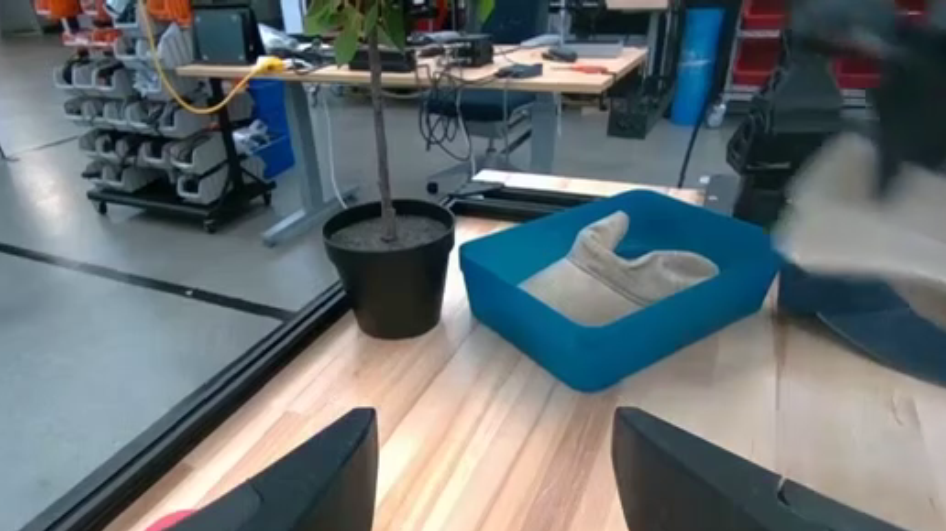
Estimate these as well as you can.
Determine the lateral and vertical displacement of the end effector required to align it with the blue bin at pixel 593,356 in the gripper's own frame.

10.3 cm right, 11.6 cm down

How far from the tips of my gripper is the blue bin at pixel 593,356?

approximately 36.3 cm

